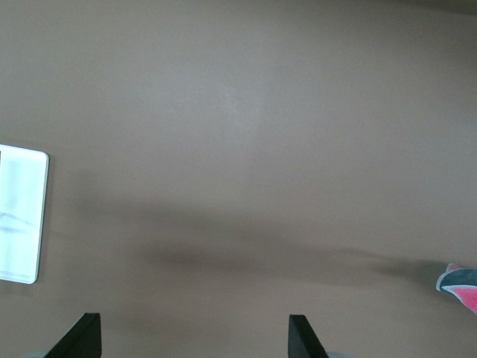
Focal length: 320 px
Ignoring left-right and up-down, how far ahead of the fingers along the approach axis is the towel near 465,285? 0.25 m
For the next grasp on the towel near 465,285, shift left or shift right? right
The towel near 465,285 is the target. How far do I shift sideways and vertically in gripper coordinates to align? right: 0.34 m; down: 0.07 m
